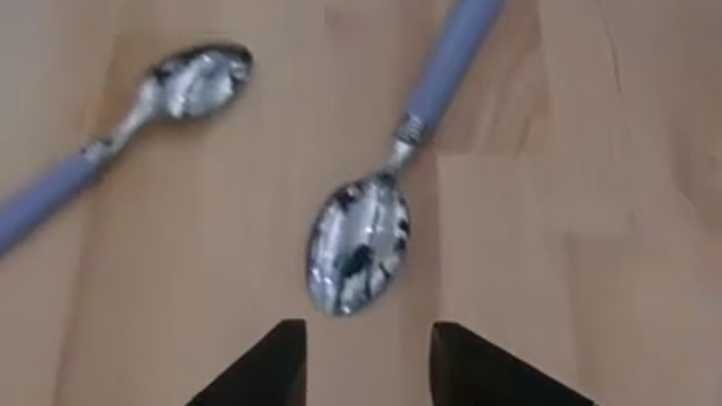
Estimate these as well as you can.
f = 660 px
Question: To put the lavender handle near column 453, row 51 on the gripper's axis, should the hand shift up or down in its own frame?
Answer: Up

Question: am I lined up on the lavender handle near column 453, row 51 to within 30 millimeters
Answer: No

